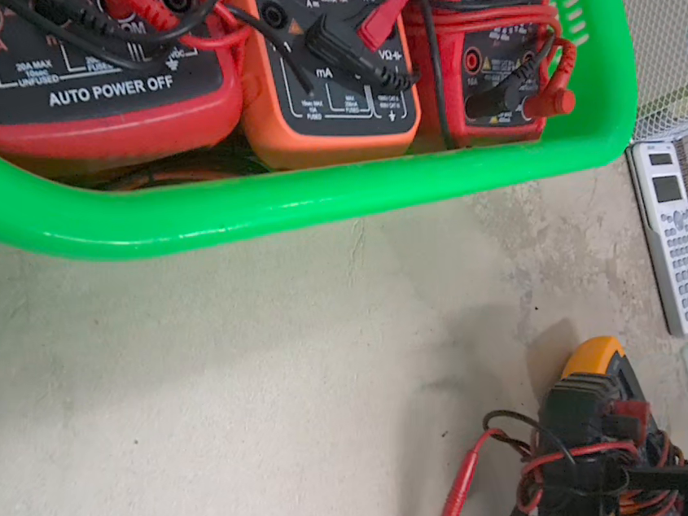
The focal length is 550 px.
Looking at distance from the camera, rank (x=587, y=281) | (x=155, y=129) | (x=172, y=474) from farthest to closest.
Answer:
(x=587, y=281), (x=172, y=474), (x=155, y=129)

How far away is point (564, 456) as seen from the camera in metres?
0.280

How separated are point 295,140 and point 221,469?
0.133 metres

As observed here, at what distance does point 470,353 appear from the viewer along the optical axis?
344 mm

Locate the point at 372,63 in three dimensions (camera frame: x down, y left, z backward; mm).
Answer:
(-65, -9, -210)

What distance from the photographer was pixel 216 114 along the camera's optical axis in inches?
7.01

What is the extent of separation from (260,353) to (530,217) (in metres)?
0.249

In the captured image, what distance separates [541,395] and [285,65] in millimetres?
284

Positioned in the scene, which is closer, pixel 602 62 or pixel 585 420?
pixel 585 420

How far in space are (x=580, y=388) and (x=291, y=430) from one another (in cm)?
15.8

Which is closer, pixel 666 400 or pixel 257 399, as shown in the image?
pixel 257 399

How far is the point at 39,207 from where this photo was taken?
0.122 m

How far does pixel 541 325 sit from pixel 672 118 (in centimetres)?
23.7

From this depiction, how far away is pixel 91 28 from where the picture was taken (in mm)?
156

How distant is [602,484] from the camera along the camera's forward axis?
10.75 inches

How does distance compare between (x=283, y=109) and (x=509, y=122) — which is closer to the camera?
(x=283, y=109)

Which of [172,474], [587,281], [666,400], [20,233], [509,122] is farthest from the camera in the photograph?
[666,400]

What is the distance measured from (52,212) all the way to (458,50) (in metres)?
0.187

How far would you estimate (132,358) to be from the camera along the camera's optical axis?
0.711 feet

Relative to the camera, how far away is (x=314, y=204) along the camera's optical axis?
0.170 meters

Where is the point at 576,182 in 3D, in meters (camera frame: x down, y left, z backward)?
(-0.055, -0.186, -0.469)

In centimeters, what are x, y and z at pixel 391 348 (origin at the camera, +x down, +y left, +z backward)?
(4.8, -2.5, -30.5)

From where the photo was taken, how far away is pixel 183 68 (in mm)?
172
